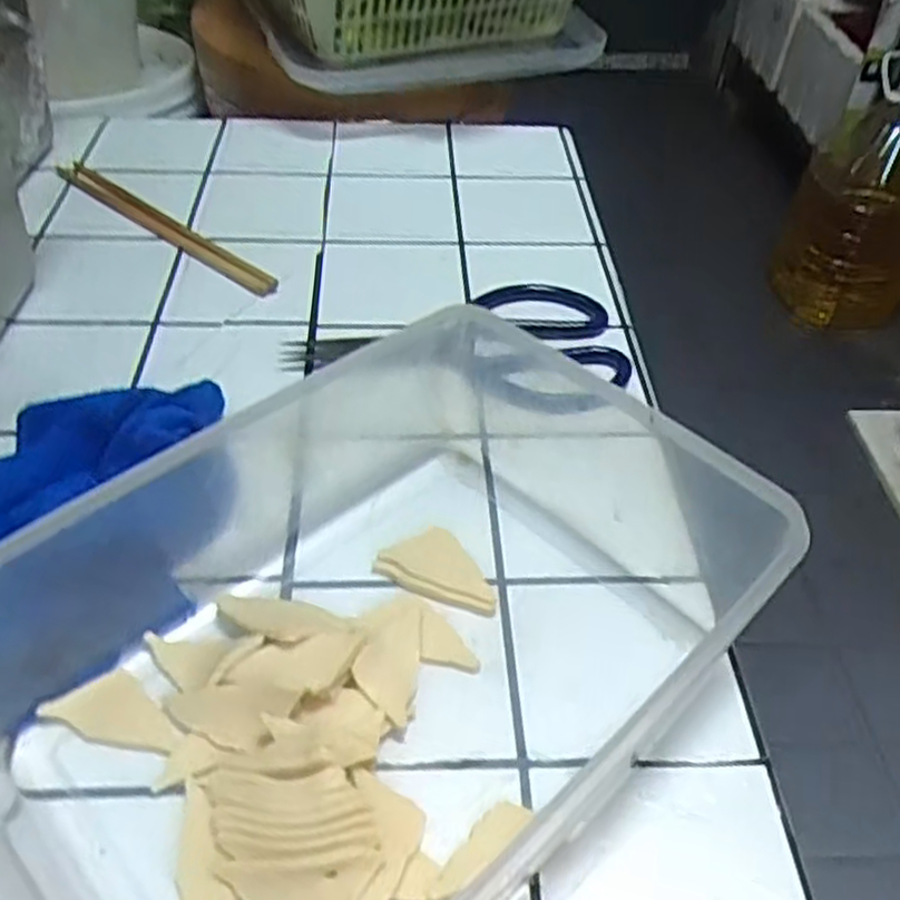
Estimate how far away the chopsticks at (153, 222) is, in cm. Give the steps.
Endpoints: (61, 166), (275, 292)
Physical size ≈ 17.9 cm
Size in the image = √((275 - 61)² + (292 - 166)²) = 248 px
Focal length ≈ 850 px
Distance = focal length × physical size / size in the image = 850 × 17.9 / 248 = 61.4 cm
